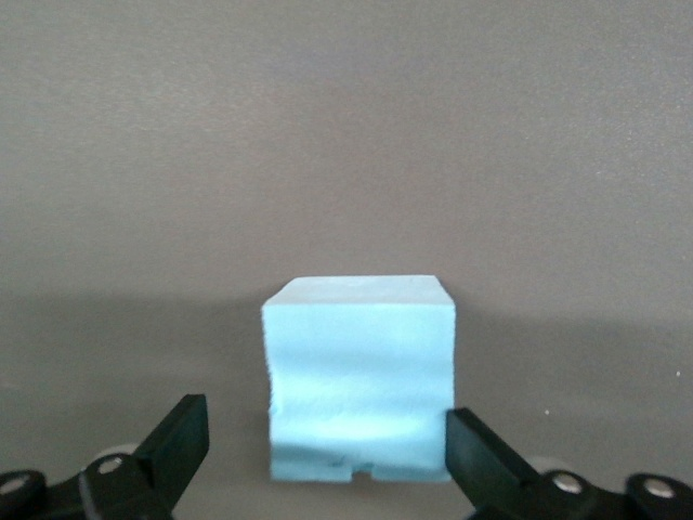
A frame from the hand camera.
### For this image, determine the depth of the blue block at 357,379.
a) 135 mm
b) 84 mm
a) 135 mm

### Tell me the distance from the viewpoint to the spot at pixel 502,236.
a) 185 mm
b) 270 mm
a) 185 mm

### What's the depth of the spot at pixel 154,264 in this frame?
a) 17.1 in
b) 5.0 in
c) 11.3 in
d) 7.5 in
d) 7.5 in

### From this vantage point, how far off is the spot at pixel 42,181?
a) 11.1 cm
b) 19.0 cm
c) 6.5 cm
b) 19.0 cm

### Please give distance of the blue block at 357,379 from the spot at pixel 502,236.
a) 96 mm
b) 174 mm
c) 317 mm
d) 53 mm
a) 96 mm

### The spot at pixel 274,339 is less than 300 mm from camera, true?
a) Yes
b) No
a) Yes

